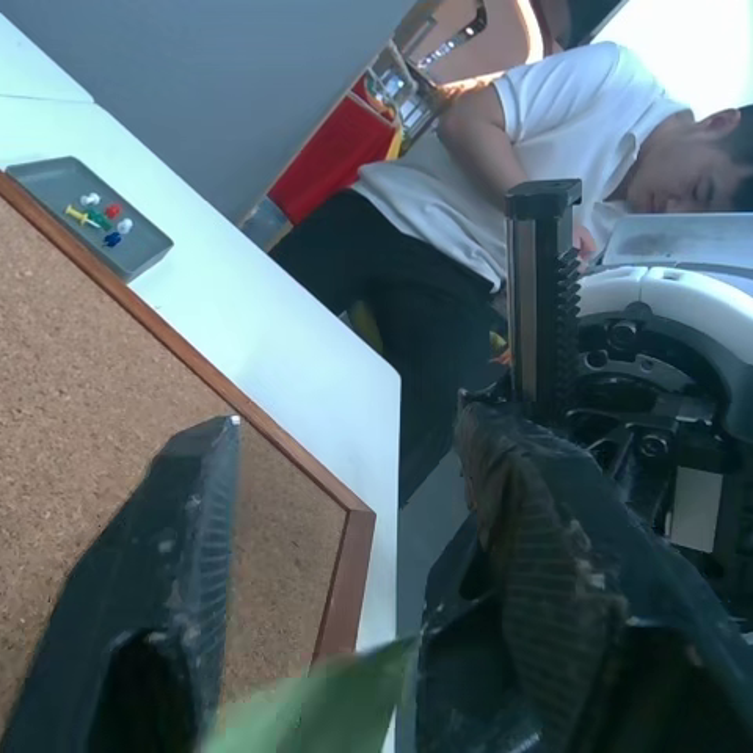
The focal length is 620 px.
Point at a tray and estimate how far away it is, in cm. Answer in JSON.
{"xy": [58, 181], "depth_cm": 39.7}
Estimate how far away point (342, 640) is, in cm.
25.6
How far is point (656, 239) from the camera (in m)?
0.163
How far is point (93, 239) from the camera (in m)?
0.378
